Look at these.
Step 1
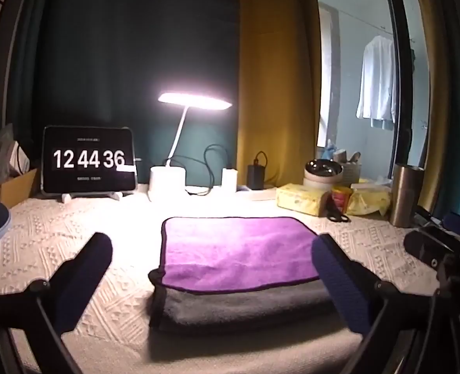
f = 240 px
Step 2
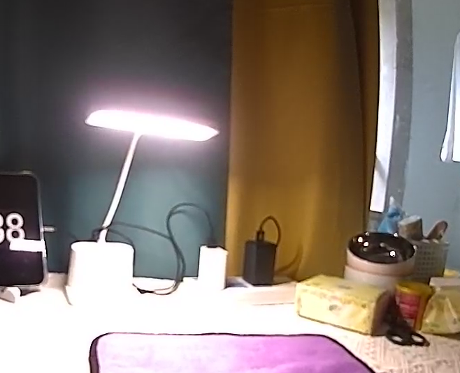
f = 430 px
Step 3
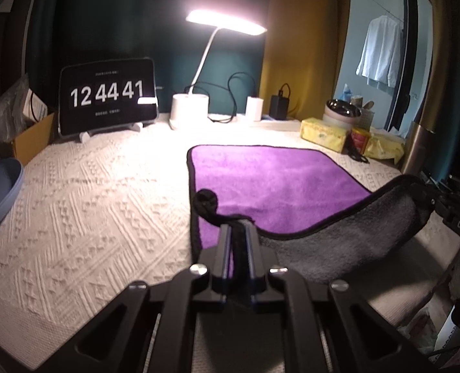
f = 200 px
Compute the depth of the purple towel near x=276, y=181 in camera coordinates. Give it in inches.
approximately 11.3 inches
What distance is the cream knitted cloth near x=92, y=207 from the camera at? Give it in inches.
approximately 7.6 inches
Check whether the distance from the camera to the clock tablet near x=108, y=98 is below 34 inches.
yes
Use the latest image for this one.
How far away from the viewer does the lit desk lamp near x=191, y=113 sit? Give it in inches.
approximately 17.6 inches
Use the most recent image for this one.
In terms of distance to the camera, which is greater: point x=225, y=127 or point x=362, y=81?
point x=362, y=81
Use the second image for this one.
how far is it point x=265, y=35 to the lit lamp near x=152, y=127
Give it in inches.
approximately 12.1 inches
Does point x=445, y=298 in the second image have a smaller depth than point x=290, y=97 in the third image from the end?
yes
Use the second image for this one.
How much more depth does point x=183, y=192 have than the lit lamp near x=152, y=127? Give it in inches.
approximately 6.4 inches
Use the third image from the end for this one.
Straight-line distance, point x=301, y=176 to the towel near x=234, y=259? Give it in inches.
approximately 19.1 inches
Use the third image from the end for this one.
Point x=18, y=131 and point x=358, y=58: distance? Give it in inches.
approximately 108.3 inches
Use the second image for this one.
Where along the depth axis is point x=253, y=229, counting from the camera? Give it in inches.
approximately 28.6 inches
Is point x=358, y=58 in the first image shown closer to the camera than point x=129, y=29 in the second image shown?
no
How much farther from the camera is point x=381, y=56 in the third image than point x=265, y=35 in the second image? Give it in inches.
16.6 inches
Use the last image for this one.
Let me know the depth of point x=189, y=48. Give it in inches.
approximately 16.1 inches
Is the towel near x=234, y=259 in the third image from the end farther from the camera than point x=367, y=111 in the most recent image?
no
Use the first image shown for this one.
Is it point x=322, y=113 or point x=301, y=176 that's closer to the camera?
point x=301, y=176
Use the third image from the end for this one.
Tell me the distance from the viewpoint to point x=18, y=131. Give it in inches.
approximately 17.9 inches
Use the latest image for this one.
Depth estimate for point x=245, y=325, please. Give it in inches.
approximately 4.7 inches
